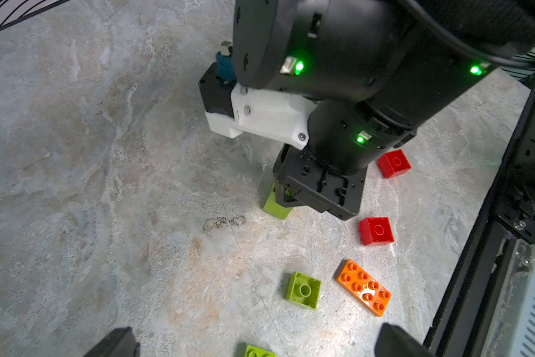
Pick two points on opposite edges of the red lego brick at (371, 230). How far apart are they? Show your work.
True size ≈ 3.9 cm
Edges: (360, 232), (391, 229)
Size in the image = √((391 - 360)² + (232 - 229)²) = 31 px
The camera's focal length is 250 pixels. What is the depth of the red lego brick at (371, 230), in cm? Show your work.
Distance = focal length × true size / size in the image = 250 × 3.9 / 31 = 31.5 cm
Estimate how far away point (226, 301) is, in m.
0.29
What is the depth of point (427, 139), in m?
0.43
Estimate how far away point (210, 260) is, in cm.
30.5
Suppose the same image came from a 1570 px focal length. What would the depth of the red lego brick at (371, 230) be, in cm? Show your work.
Distance = focal length × true size / size in the image = 1570 × 3.9 / 31 = 197.5 cm
